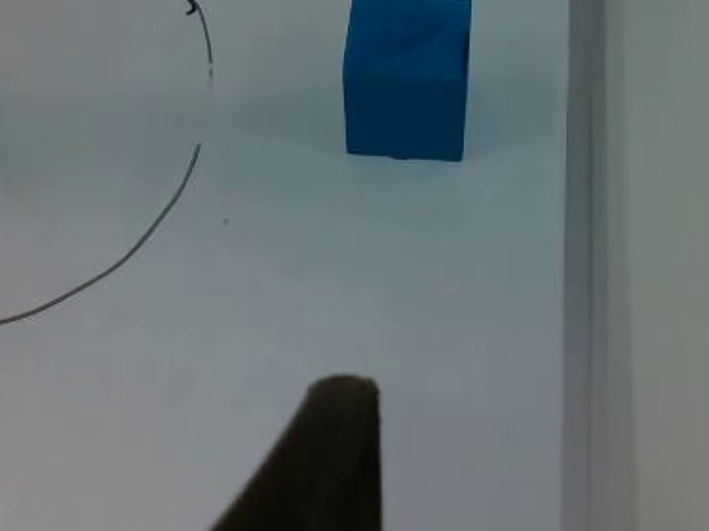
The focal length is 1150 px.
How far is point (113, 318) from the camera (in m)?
0.427
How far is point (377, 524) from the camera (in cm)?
11.1
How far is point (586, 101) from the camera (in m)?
0.501
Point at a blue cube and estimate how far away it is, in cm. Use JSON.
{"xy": [405, 73], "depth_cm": 44.3}
